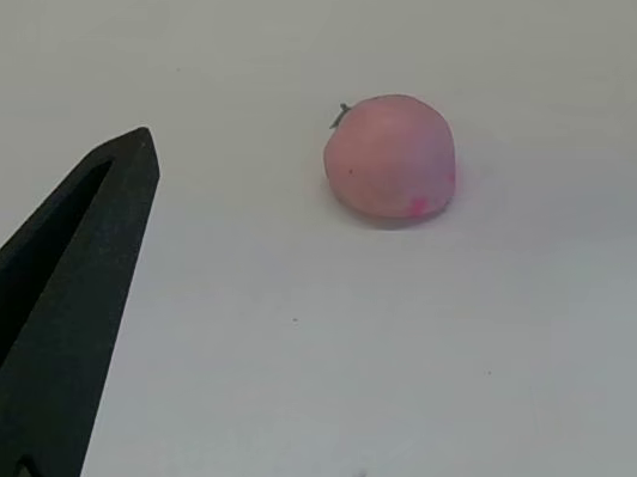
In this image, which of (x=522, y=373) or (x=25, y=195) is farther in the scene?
(x=25, y=195)

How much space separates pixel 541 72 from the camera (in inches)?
16.43

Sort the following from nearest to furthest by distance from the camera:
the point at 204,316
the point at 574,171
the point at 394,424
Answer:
the point at 394,424, the point at 204,316, the point at 574,171

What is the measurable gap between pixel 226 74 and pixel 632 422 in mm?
280

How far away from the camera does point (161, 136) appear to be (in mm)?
400

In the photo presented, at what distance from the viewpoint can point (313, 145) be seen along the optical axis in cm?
38.8

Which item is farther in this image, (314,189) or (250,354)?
(314,189)

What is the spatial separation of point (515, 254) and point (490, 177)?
4.9 centimetres

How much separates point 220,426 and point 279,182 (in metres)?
0.127

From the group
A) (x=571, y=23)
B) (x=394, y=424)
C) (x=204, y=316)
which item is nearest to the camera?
(x=394, y=424)

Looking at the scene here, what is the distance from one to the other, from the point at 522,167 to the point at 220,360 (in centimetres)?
16.9

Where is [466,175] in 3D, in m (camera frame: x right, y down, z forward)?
(0.071, -0.031, 0.365)

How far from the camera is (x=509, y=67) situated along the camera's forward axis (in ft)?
1.381

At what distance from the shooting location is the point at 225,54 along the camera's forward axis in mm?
449

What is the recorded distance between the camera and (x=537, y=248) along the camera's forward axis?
0.331 metres

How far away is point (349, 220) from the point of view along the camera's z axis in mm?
351

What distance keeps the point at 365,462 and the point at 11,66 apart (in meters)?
0.320

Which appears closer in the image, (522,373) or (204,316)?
(522,373)

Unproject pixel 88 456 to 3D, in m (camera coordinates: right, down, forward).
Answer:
(-0.079, 0.075, 0.280)

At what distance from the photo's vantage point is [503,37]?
44.2cm

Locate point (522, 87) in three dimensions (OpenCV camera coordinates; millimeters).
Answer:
(111, -82, 408)

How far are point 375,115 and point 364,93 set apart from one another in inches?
3.25

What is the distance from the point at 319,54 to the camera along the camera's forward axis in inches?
17.43
